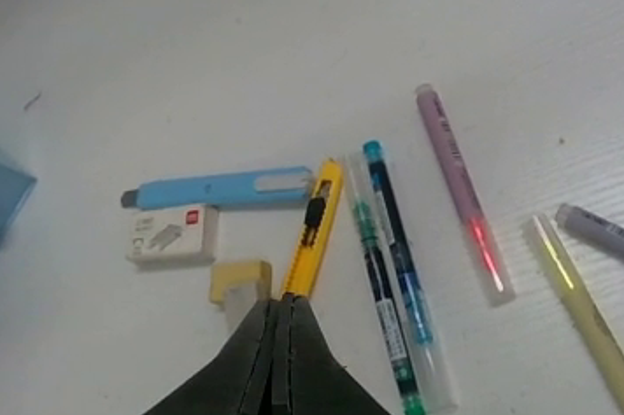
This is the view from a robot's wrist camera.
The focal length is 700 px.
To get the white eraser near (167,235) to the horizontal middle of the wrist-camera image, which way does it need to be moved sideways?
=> right
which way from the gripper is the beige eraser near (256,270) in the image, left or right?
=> left
